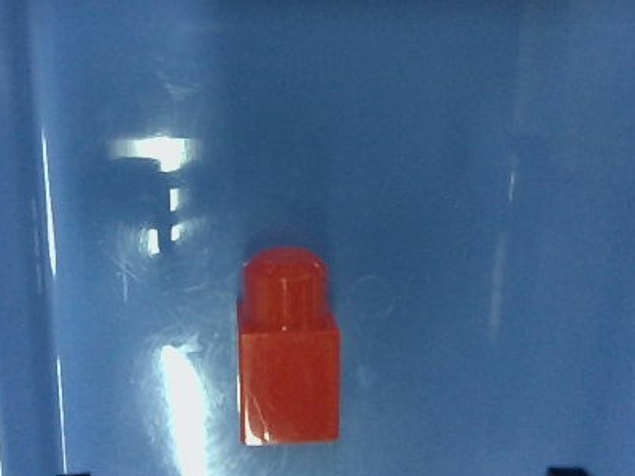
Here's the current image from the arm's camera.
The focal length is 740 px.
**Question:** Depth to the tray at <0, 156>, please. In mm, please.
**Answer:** The camera is 227 mm from the tray at <0, 156>.

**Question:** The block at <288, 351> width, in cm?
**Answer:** Around 3.1 cm, I'd say.

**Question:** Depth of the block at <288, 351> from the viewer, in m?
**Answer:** 0.226 m or so.

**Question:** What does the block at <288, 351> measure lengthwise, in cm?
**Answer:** around 6.2 cm

